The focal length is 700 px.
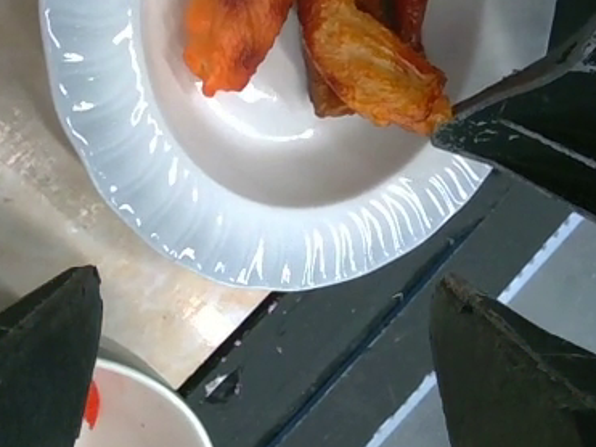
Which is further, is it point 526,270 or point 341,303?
point 526,270

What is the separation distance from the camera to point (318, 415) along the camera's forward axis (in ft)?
1.179

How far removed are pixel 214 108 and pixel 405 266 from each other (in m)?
0.139

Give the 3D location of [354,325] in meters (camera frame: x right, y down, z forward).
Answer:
(0.028, 0.051, 0.355)

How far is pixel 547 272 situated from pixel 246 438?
204 millimetres

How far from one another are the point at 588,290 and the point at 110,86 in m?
0.349

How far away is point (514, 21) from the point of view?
0.970 ft

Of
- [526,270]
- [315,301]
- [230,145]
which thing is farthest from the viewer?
[526,270]

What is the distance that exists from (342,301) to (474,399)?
0.226m

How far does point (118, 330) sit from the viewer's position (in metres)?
0.286

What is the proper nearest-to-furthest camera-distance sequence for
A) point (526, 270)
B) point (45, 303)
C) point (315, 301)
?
point (45, 303)
point (315, 301)
point (526, 270)

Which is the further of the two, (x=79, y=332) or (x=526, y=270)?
(x=526, y=270)

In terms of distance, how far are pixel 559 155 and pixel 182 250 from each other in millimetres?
138

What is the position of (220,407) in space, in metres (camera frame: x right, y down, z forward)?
(-0.037, 0.087, 0.329)

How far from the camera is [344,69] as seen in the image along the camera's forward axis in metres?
0.259

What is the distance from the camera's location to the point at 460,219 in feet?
1.204

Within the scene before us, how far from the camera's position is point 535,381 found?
0.305ft

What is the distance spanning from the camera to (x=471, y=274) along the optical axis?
384mm

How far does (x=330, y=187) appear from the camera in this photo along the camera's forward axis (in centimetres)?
28.5

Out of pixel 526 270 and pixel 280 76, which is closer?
pixel 280 76

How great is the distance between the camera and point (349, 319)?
35.2 centimetres

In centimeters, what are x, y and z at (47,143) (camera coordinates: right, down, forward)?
(-9.0, -2.9, 24.4)

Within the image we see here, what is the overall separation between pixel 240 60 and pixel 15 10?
78mm
